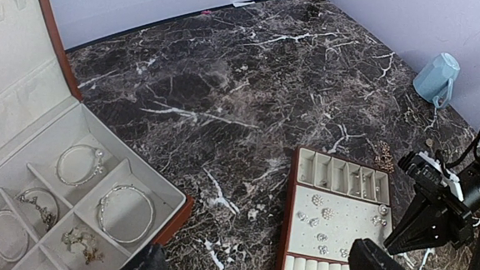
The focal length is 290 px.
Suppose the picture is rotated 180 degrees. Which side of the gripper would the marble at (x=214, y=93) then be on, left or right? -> Right.
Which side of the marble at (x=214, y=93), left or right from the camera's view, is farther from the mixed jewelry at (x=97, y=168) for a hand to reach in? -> Right.
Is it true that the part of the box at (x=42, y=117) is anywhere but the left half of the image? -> No.
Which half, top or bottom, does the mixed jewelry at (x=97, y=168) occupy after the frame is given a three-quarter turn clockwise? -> Bottom.
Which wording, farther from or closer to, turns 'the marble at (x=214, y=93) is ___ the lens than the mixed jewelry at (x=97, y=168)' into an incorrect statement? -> Closer to.
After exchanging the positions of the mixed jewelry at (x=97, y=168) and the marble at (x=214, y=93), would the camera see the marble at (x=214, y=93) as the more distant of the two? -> No.
